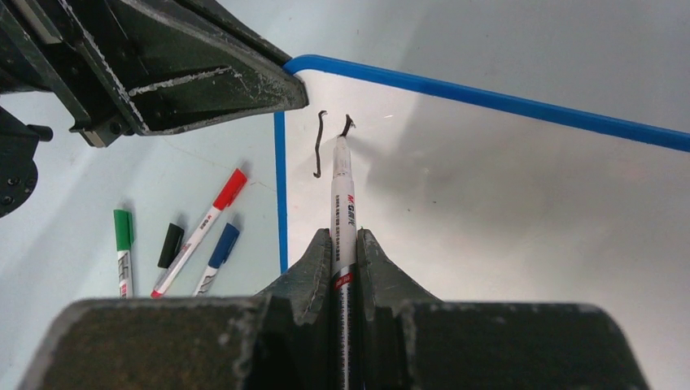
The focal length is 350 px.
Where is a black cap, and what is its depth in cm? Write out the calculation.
Pixel: (176, 231)
Edges: (165, 268), (177, 226)
Span in the image = √((177 - 165)² + (268 - 226)²) = 44 px
Actual span ≈ 4.1 cm
Distance from the camera = focal length · actual span / span in the image = 350 · 4.1 / 44 = 32.6 cm
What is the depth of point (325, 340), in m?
0.081
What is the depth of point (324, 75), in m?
0.158
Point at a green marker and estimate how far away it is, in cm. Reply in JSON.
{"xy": [123, 215], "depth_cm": 34.2}
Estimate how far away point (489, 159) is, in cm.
16.0
